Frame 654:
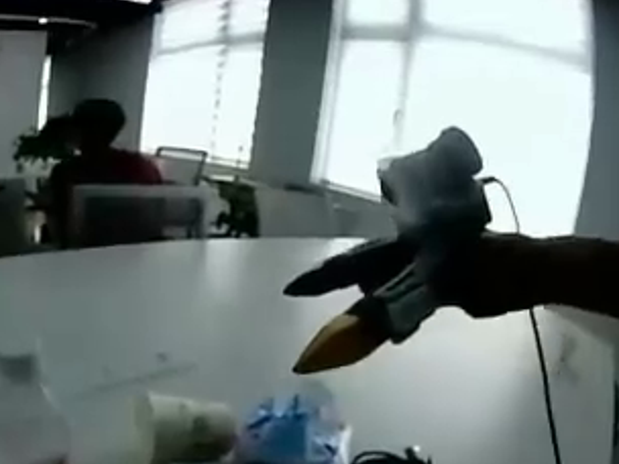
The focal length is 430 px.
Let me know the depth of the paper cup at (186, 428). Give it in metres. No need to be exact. About 0.3 m.
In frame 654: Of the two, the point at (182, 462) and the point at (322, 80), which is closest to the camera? The point at (182, 462) is nearer.
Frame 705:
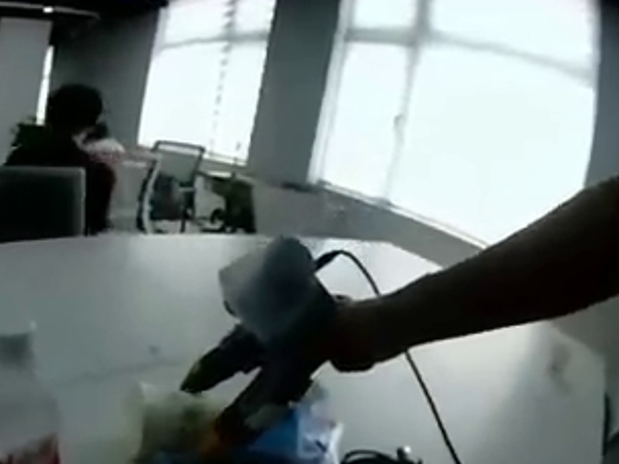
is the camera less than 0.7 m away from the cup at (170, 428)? yep
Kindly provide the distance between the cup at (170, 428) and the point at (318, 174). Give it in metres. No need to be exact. Around 2.9 m.
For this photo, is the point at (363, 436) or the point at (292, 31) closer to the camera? The point at (363, 436) is in front.
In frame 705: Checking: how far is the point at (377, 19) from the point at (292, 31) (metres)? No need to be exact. roughly 0.7 m
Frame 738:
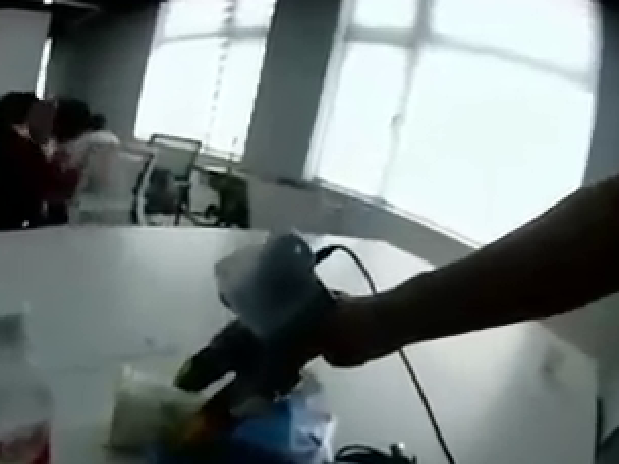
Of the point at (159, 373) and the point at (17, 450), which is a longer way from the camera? The point at (159, 373) is the farther one.
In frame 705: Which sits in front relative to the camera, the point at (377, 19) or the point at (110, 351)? The point at (110, 351) is closer to the camera.
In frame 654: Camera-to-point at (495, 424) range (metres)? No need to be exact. The depth is 0.5 m.
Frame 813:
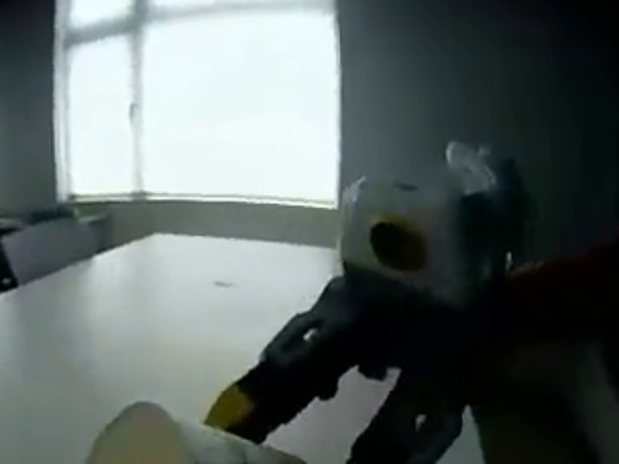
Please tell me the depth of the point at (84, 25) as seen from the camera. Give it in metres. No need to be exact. It's roughly 2.4 m from the lens.
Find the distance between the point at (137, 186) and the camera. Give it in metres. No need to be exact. It's roughly 2.5 m from the lens.
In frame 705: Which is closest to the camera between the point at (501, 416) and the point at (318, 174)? The closer one is the point at (501, 416).
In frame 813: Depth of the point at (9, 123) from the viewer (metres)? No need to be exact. About 2.5 m from the camera.
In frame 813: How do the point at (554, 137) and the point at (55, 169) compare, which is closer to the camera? The point at (554, 137) is closest.
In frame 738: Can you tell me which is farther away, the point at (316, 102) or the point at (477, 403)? Looks like the point at (316, 102).
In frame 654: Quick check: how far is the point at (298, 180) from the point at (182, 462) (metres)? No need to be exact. Best guess: 3.0 m.
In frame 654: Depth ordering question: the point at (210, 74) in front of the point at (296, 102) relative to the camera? nope
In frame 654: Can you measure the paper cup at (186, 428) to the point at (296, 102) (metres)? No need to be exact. Just about 3.1 m.
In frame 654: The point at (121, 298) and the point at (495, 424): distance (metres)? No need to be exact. My estimate is 0.7 m.
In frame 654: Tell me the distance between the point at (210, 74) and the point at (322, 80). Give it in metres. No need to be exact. About 1.4 m.
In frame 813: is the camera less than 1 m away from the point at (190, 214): nope
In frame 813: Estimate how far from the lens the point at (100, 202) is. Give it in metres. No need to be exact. Close to 2.6 m.
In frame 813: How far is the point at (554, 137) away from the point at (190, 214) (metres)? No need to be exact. Straight line: 2.0 m.
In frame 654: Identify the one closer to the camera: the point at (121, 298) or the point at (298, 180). Looks like the point at (121, 298).
